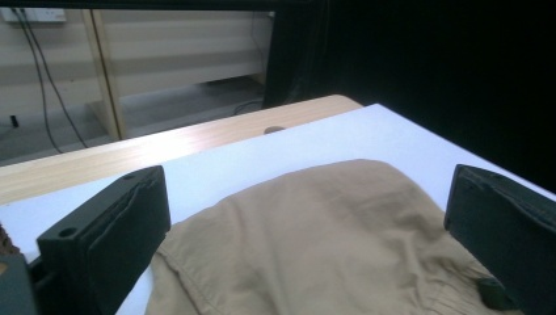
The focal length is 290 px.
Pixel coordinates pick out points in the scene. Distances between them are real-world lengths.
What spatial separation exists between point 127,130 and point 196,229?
4.663ft

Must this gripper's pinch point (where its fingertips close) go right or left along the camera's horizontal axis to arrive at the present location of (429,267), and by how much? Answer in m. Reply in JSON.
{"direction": "right", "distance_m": 0.129}

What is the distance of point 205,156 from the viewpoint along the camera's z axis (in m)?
0.38

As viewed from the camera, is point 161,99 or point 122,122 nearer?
point 122,122

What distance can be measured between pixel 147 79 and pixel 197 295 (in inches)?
55.03

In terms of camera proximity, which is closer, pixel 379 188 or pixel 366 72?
pixel 379 188

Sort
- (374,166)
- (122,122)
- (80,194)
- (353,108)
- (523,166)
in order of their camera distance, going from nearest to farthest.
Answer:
(80,194) < (374,166) < (353,108) < (523,166) < (122,122)

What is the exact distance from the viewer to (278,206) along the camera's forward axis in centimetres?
30.8

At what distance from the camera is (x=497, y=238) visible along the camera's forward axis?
0.236ft

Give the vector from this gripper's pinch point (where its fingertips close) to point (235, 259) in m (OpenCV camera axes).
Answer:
(-0.049, 0.085, 0.144)

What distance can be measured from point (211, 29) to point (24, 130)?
1.06 m

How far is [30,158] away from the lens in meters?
1.26

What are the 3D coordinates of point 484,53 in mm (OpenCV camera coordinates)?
(552, -280, 756)

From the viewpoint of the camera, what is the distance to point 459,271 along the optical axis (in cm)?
25.2

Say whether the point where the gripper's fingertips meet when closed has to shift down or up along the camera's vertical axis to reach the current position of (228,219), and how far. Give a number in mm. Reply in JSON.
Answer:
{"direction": "down", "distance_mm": 55}

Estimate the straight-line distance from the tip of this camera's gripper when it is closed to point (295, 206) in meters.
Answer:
0.20

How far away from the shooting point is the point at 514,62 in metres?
0.70

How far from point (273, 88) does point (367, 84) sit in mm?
601

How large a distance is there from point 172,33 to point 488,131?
1334mm

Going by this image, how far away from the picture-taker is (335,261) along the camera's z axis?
270 mm

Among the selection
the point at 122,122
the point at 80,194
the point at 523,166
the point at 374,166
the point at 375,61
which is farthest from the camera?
the point at 122,122

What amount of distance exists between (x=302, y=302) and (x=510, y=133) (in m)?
0.78

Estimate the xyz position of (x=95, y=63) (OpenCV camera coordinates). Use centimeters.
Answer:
(-77.4, -39.7, 119.2)

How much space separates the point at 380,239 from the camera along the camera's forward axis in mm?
286

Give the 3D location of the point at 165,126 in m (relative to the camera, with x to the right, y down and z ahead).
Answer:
(-0.618, -0.170, 1.561)

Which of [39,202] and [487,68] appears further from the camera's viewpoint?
[487,68]

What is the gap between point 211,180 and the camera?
0.35 meters
